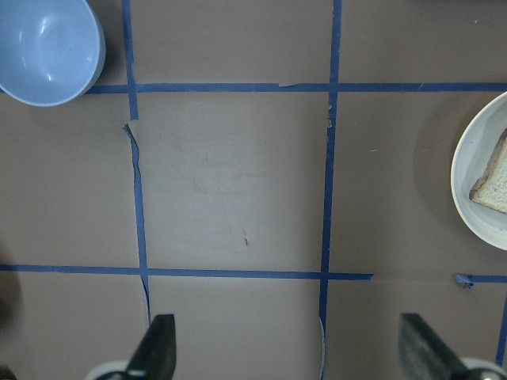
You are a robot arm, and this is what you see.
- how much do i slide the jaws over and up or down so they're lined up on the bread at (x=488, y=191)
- right by 25.8 centimetres, then up by 2.6 centimetres
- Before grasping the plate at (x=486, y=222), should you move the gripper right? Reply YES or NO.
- YES
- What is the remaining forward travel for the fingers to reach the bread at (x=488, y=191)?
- 27.6 centimetres
